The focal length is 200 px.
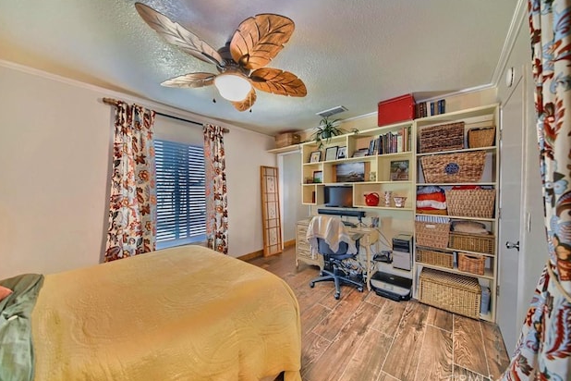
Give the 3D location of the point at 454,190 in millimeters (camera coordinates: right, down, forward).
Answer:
(1769, 5, 2126)

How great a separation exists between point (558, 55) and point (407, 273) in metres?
2.61

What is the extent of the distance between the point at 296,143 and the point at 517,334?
3.38 m

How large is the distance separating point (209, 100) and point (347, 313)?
2.95 metres

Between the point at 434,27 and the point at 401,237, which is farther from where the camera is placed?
the point at 401,237

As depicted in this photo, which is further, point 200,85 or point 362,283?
point 362,283

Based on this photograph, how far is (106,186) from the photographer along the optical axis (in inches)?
90.7

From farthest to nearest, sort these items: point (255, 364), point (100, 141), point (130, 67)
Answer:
point (100, 141)
point (130, 67)
point (255, 364)

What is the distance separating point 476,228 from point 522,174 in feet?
3.27

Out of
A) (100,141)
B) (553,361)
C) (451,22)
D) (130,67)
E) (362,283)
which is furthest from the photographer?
(362,283)

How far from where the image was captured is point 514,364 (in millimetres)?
750

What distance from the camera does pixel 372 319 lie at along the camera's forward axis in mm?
2027

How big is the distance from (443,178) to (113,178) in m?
3.68

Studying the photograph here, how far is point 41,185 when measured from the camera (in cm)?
193

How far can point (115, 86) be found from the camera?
2.18 metres

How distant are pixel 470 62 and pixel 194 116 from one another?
3.29m

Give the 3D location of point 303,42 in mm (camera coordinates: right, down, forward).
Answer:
(136, -1146, 1547)

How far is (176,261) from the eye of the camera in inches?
69.9

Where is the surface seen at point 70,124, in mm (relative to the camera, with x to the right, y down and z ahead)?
(-2275, -699, 2075)

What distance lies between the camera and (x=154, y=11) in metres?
0.97

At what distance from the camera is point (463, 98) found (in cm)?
232

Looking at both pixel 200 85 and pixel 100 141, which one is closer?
pixel 200 85

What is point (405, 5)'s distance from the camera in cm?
123
